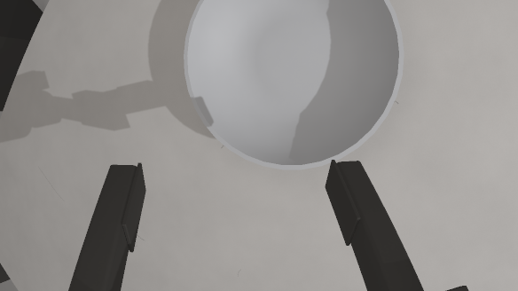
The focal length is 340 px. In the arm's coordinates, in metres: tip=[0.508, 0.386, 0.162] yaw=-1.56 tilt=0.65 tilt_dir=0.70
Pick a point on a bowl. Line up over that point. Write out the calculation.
Bowl: at (294, 57)
Spot straight below the gripper: (289, 145)
Gap right in the image ≈ 0.000 m
Gap up in the image ≈ 0.061 m
Image right, in the arm's axes = (cos(yaw), sin(yaw)) = (cos(-1.56), sin(-1.56)) = (0.011, -1.000)
Image up, in the arm's axes = (-sin(yaw), cos(yaw)) = (1.000, 0.011)
Move = gap right × image right + gap up × image up = 0.000 × (0.011, -1.000) + 0.061 × (1.000, 0.011) = (0.061, 0.001) m
New position = tip + move = (0.508, 0.386) + (0.061, 0.001) = (0.569, 0.387) m
Distance to move = √(0.061² + 0.001²) = 0.061 m
Lined up before the move (within 0.02 m)? 0.061 ≥ 0.02, so no
